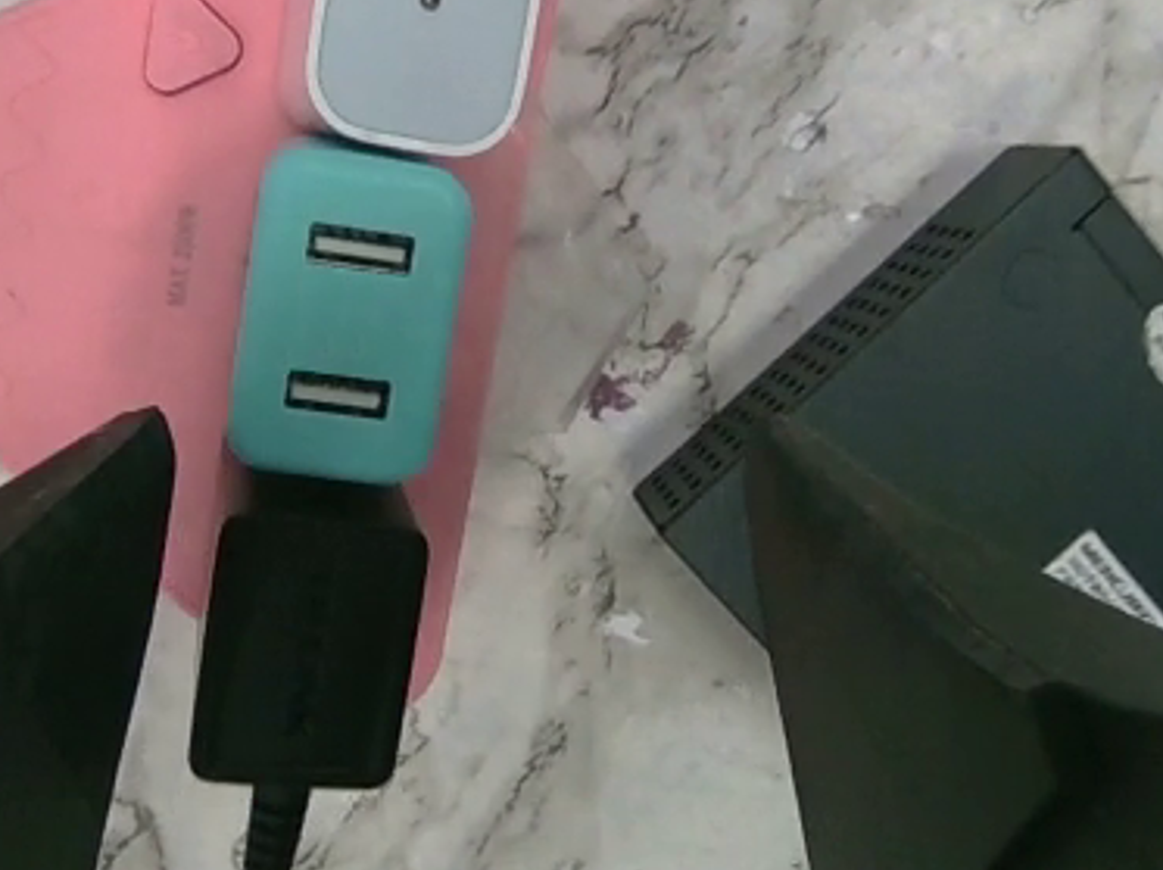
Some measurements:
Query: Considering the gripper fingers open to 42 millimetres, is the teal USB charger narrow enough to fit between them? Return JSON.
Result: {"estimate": true}
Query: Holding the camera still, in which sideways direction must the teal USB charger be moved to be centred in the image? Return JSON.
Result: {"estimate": "right"}
